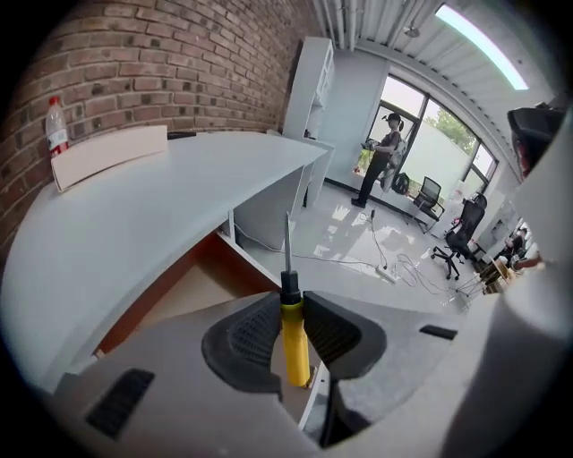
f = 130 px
Q: How far away from the viewer does the screwdriver at 295,335 sit? No need to be exact. Say it as you would aloud.
A: ninety-seven millimetres
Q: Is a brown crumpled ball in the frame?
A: no
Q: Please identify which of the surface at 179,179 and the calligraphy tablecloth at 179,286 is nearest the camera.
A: calligraphy tablecloth not visible
Q: distance from camera to the person at 384,162? No need to be exact. Say it as you would aloud.
A: one thousand seven hundred thirty-two millimetres
Q: please estimate depth for the drawer at 183,289
No need to be exact. Say it as you would aloud.
A: two hundred thirty-one millimetres
